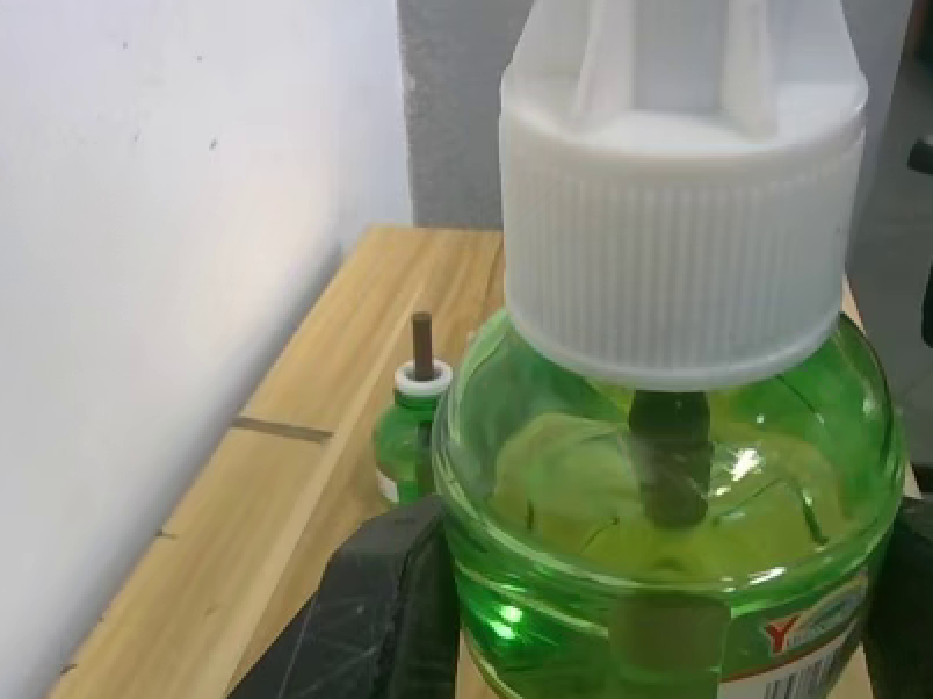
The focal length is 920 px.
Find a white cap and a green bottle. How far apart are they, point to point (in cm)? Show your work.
White cap: pixel (685, 91), depth ~ 6.1 cm
Green bottle: pixel (669, 454), depth ~ 7.2 cm
Difference in the image plane ~ 2.4 cm
Depth difference = 7.2 - 6.1 = 1.1 cm
Distance = sqrt(difference in the image plane**2 + depth difference**2) = sqrt(2.4**2 + 1.1**2) = 2.6 cm
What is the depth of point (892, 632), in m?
0.085
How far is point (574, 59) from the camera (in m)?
0.063
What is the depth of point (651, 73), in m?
0.060
